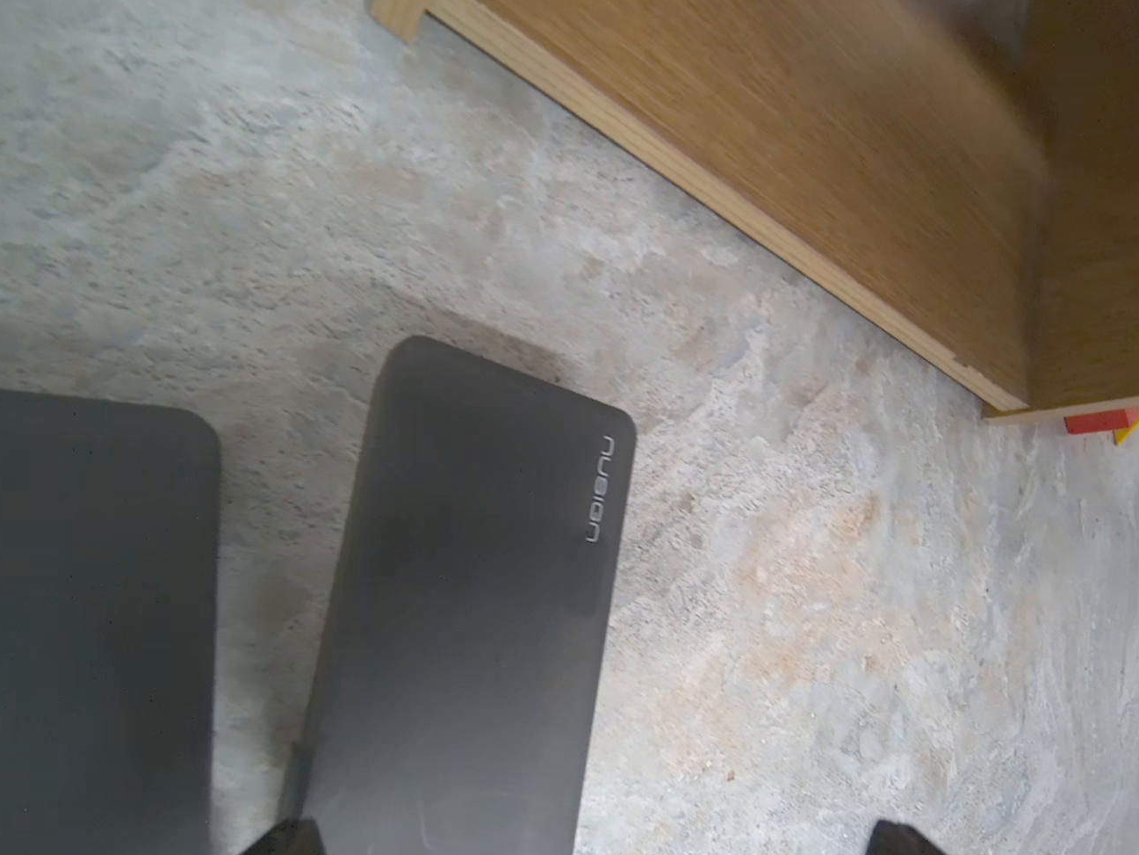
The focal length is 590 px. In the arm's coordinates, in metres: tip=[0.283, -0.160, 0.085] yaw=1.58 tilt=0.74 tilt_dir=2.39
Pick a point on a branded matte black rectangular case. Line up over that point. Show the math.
Branded matte black rectangular case: pixel (447, 738)
Going straight down, the gripper lands at: (477, 742)
Error right in the image ≈ -0.007 m
Error up in the image ≈ 0.001 m
Image right, in the arm's axes = (cos(yaw), sin(yaw)) = (cos(1.58), sin(1.58)) = (-0.009, 1.000)
Image up, in the arm's axes = (-sin(yaw), cos(yaw)) = (-1.000, -0.009)
Move = error right * image right + error up * image up = -0.007 * (-0.009, 1.000) + 0.001 * (-1.000, -0.009) = (-0.001, -0.007) m
Target = tip + move = (0.283, -0.160) + (-0.001, -0.007) = (0.282, -0.167) m
Length of the move = sqrt((-0.001)^2 + (-0.007)^2) = 0.007 m
Lined up to begin with (within 0.02 m)? 0.007 < 0.02, so yes
